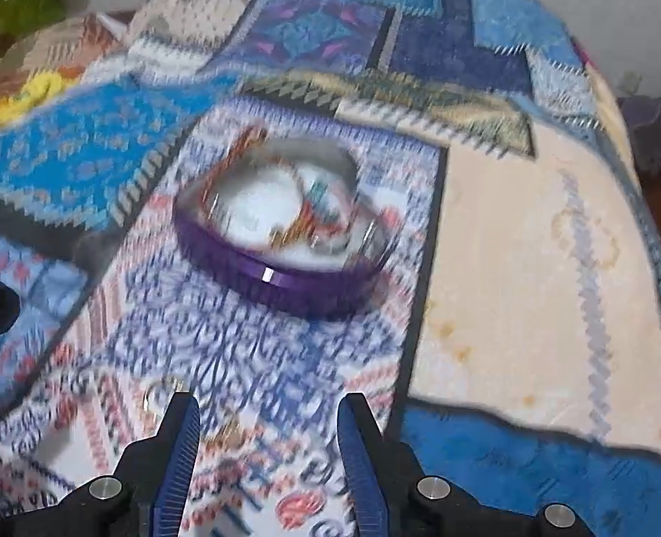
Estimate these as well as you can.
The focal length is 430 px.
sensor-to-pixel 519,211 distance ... 26.3 centimetres
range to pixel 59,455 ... 14.0 centimetres
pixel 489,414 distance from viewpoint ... 16.8 centimetres
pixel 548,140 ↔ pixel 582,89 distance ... 29.2 centimetres
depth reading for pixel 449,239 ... 23.9 centimetres
